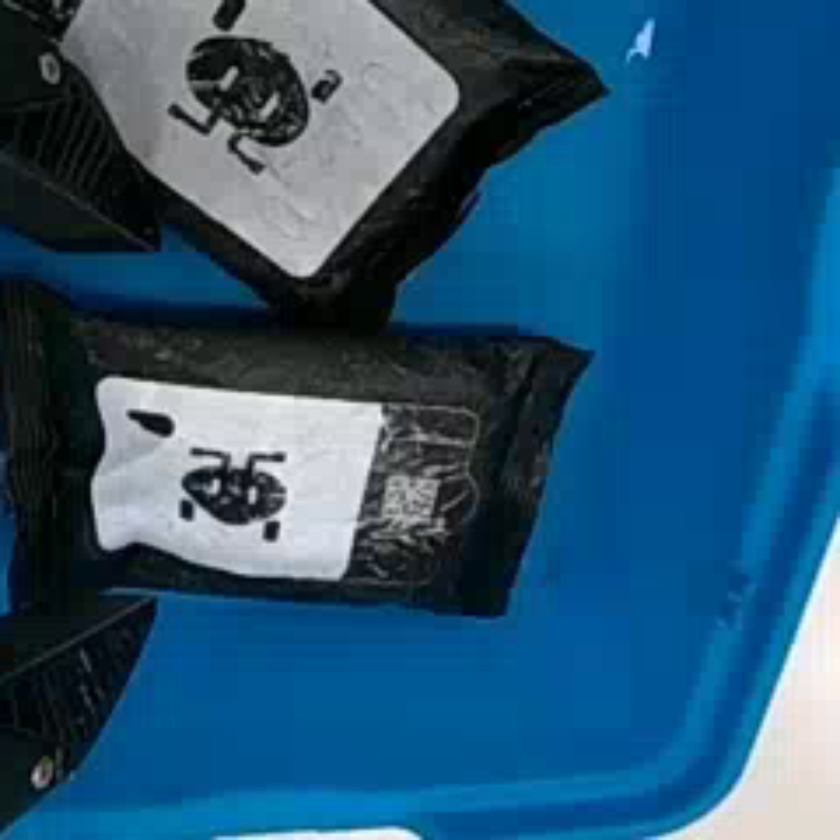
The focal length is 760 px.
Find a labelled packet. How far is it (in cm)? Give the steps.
Location: (253, 463)
Endpoints: (1, 440), (540, 501)
Size in pixels = √((540 − 1)² + (501 − 440)²) = 542 px
Actual size ≈ 13.9 cm
Distance = focal length × actual size / size in pixels = 760 × 13.9 / 542 = 19.5 cm
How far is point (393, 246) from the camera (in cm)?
17.1
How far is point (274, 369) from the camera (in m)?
0.173
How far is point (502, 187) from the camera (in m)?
0.193
